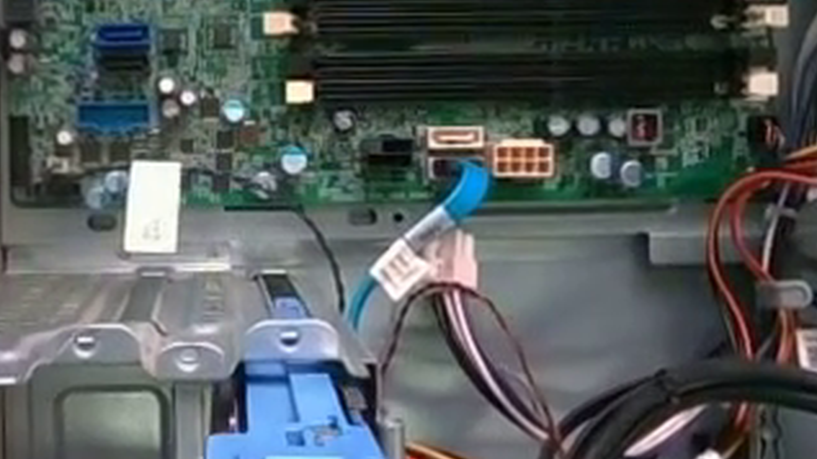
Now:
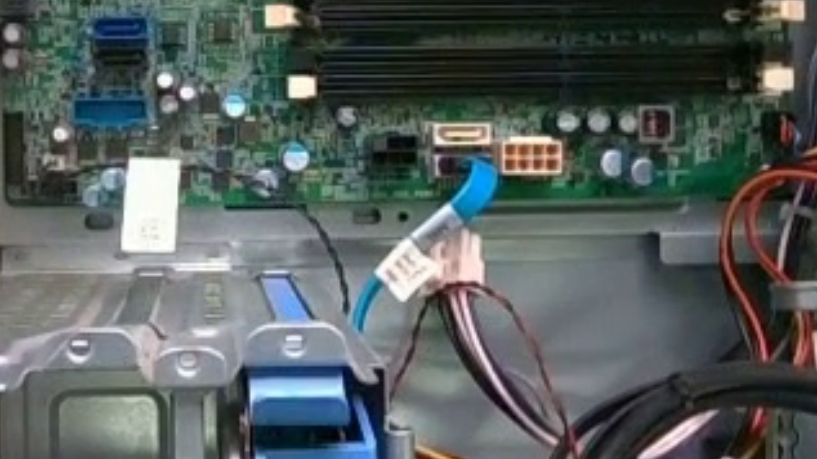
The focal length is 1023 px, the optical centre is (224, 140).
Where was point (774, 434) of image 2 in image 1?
[757, 429]
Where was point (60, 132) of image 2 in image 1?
[64, 136]
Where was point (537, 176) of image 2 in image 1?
[528, 178]
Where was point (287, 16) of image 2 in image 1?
[285, 23]
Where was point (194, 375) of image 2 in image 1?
[194, 369]
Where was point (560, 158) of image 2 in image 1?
[551, 161]
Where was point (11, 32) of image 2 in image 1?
[17, 38]
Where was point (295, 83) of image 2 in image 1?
[293, 88]
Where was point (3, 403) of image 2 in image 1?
[9, 399]
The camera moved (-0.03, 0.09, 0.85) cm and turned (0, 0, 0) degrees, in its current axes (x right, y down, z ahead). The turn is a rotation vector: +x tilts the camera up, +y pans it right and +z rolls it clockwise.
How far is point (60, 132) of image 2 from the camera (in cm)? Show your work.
Match in image 1: (64, 136)
Lens distortion: small
With the camera's turn undone = (64, 136) rotated by (0, 0, 0) degrees = (64, 136)
Shift in x = 64 − 60 = 4 px, too small to triangulate
Depth ≈ 30.1 cm
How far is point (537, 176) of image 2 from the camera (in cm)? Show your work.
Match in image 1: (528, 178)
Lens distortion: small
With the camera's turn undone = (528, 178) rotated by (0, 0, 0) degrees = (528, 178)
Shift in x = 528 − 537 = -9 px, too small to triangulate
Depth ≈ 31.5 cm
